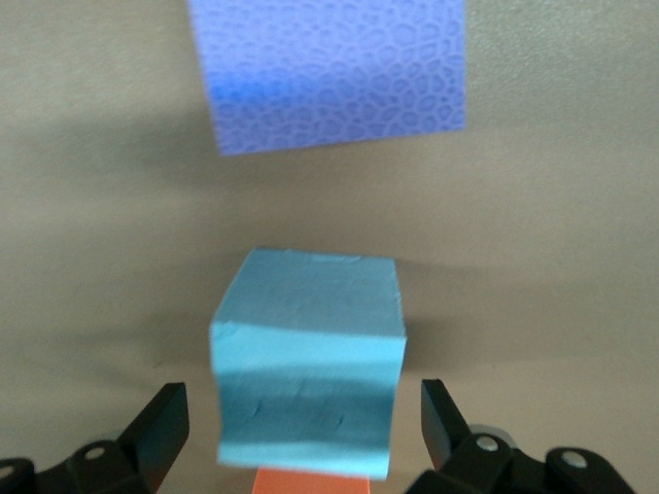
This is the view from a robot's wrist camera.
jaw alignment to the blue block near [307, 329]: right: 0.3 cm; up: 3.9 cm
